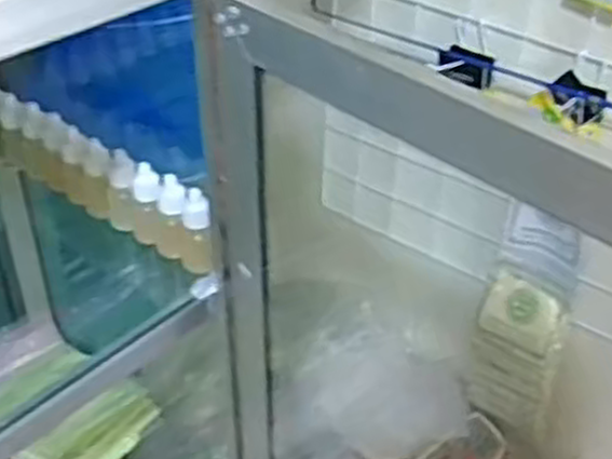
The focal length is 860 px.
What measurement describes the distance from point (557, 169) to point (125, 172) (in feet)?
1.082

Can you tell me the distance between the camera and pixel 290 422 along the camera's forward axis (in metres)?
0.935

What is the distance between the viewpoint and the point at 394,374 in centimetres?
95.2

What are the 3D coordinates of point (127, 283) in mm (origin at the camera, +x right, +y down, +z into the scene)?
(-166, 51, 829)

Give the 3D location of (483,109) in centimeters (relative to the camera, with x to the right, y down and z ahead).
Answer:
(6.7, -4.5, 32.3)

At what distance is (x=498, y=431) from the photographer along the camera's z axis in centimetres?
99.6

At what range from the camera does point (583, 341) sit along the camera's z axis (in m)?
0.868

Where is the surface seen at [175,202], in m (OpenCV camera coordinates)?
(-0.080, -0.016, 0.543)

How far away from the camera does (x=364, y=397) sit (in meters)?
0.949

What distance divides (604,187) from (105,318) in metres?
0.594

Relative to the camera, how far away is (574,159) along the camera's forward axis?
0.299m

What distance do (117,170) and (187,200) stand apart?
0.062m

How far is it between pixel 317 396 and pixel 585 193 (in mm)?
678

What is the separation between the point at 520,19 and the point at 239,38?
448mm

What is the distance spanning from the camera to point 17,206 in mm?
714

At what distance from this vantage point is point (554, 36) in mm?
764

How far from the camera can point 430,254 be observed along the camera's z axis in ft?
3.194

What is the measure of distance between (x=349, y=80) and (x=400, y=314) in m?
0.689
